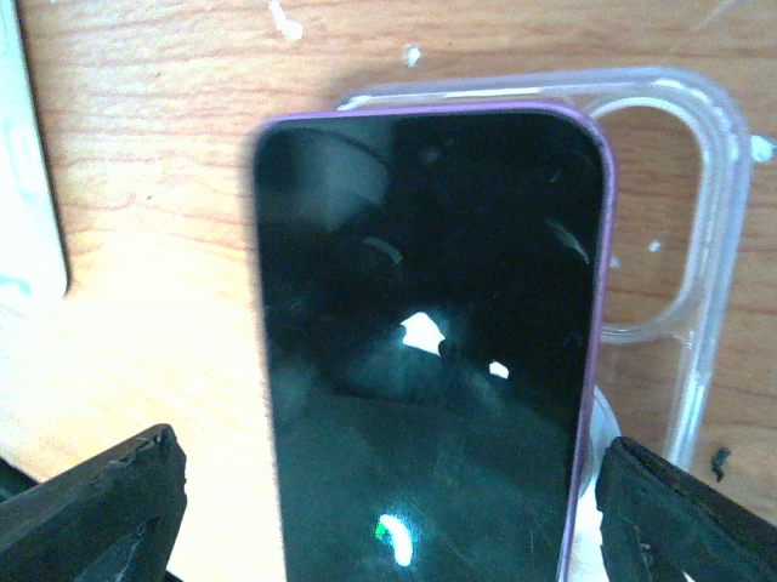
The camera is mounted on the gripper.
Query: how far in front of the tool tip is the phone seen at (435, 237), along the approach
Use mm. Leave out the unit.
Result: 11
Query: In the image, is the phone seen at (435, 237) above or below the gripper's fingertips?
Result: above
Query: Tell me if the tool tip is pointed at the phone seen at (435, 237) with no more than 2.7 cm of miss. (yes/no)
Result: no
